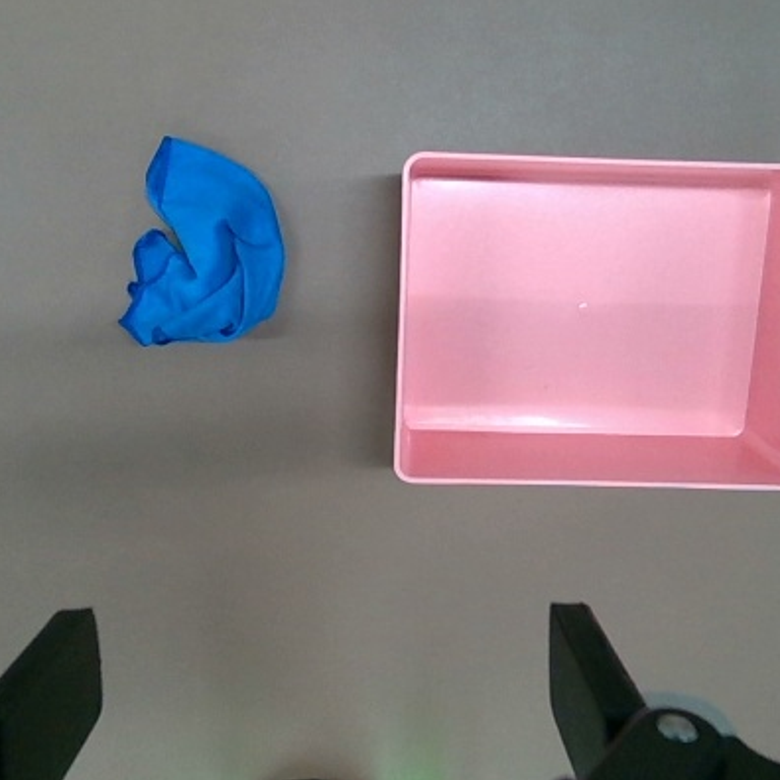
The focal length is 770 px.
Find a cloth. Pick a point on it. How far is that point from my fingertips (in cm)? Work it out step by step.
Where the fingertips would meet: at (324, 619), depth ≈ 16.4 cm
Cloth: at (209, 274), depth ≈ 59.9 cm
Ahead = object depth - fingertip depth = 59.9 - 16.4 = 43.5 cm
Right of the fingertips ≈ -11.9 cm
Down from the fingertips ≈ -11.2 cm
Straight-line distance = √(ahead² + right² + down²) = √(43.5² + (-11.9)² + (-11.2)²) = 46.5 cm
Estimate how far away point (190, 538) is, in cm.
68.9
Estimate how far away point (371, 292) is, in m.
0.647
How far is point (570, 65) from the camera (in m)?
0.613
